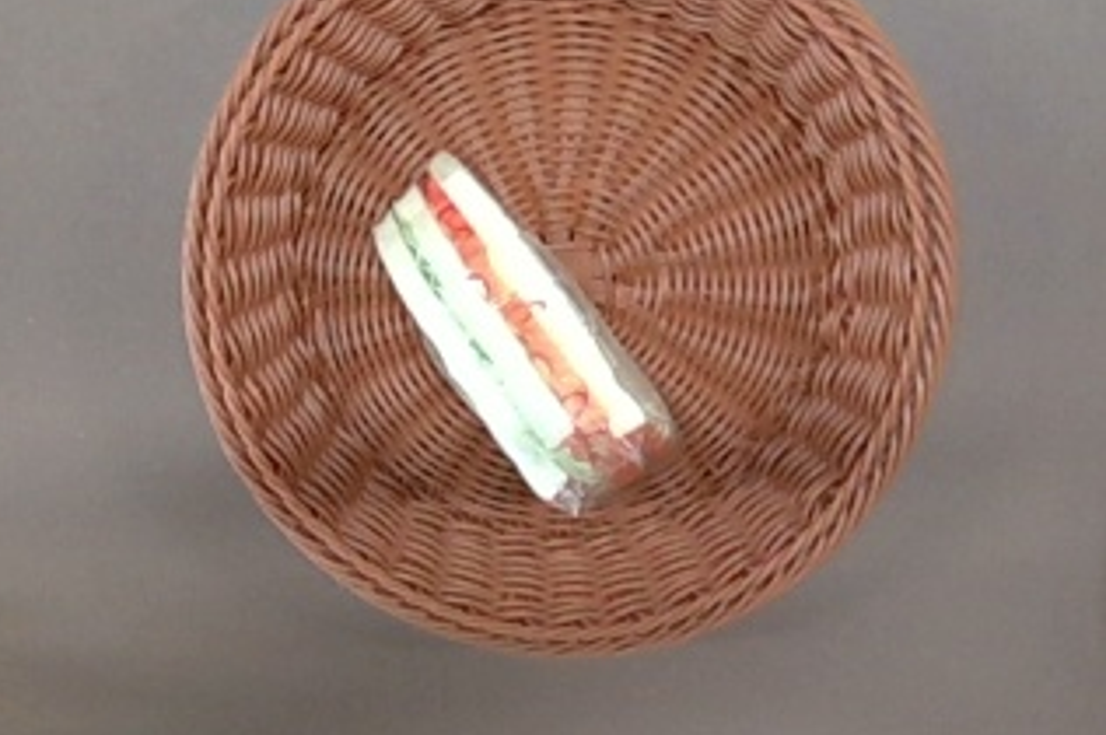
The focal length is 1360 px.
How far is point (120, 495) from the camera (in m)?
0.600
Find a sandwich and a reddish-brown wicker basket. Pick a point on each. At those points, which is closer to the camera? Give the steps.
Sandwich: pixel (523, 337), depth ~ 48.3 cm
Reddish-brown wicker basket: pixel (302, 176), depth ~ 54.6 cm
Depths: 48.3 < 54.6
Answer: sandwich
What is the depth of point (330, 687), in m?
0.622
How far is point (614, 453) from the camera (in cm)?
46.2
